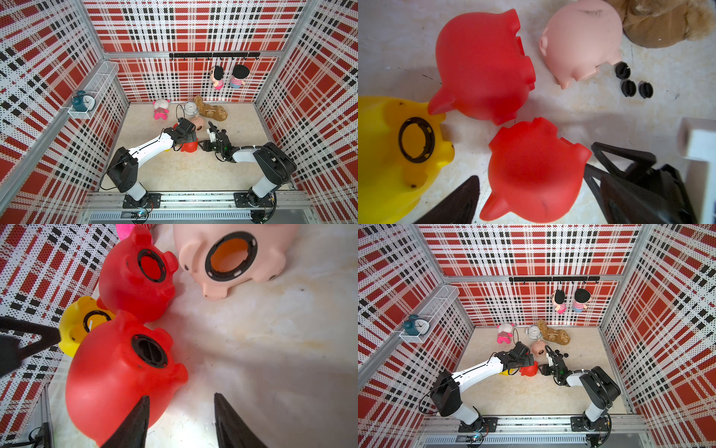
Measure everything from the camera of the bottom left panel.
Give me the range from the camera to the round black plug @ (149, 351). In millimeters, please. 120 mm
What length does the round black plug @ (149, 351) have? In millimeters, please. 41 mm
